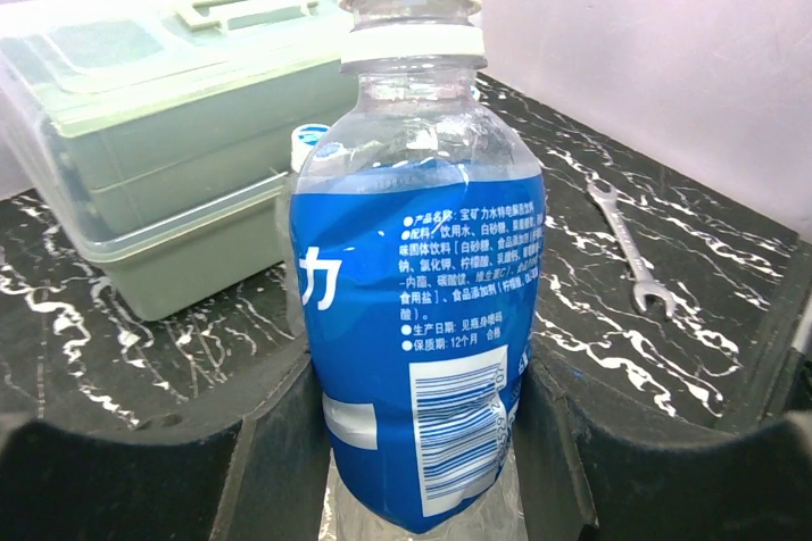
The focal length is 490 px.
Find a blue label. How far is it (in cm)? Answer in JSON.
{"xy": [420, 257], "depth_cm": 8.8}
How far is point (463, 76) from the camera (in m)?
0.099
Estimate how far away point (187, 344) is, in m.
0.441
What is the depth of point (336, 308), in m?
0.094
